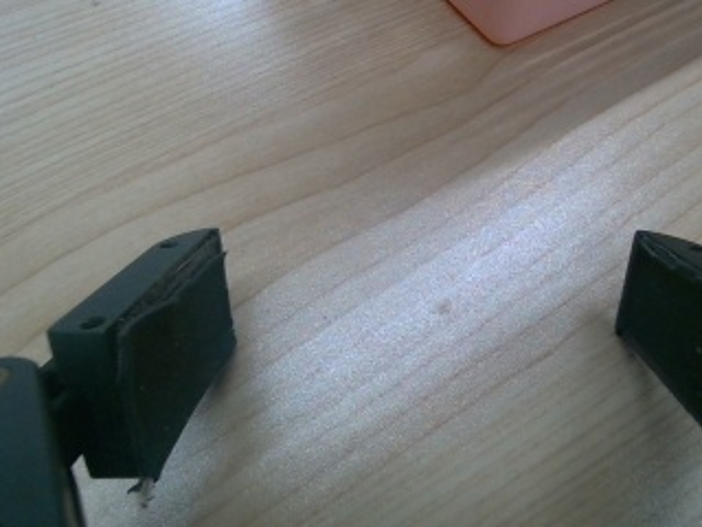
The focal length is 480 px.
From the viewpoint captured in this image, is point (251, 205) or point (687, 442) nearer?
point (687, 442)

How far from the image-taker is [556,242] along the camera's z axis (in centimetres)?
11.1

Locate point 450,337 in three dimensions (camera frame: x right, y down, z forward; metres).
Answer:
(0.022, 0.016, 0.104)

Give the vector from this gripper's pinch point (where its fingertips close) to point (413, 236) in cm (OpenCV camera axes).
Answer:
(-0.5, -0.9, 0.4)

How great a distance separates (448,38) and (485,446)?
114 millimetres

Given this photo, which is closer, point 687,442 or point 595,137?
point 687,442

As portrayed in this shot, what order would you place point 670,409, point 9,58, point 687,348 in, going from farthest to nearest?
point 9,58
point 670,409
point 687,348

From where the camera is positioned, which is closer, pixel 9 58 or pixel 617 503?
pixel 617 503

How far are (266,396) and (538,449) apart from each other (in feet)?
0.19

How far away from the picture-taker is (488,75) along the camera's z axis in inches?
5.23

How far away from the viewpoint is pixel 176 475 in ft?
0.32

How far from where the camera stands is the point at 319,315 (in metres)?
0.11

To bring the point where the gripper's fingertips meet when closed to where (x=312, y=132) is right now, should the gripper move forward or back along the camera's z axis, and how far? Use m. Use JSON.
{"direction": "forward", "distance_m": 0.018}

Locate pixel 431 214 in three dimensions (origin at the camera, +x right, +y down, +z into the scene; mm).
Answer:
(20, -12, 116)

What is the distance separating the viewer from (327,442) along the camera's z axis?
0.317 ft

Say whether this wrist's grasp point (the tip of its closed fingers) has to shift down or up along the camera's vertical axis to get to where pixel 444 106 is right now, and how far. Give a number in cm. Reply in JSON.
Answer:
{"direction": "up", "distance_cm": 4.5}

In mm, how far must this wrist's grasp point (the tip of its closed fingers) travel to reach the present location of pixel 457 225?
14

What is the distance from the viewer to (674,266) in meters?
0.07

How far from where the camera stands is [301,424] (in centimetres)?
9.9

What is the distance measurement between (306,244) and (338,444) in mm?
46

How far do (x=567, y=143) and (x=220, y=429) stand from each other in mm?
109

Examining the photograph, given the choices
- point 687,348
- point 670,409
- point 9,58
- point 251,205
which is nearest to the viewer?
point 687,348

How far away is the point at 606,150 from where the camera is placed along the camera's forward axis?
12.1 cm

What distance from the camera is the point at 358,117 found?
0.13 metres

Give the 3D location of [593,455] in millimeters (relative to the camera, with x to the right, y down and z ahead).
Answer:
(49, 39, 92)

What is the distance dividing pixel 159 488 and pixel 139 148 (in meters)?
0.08

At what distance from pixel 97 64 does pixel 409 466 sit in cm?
13.6
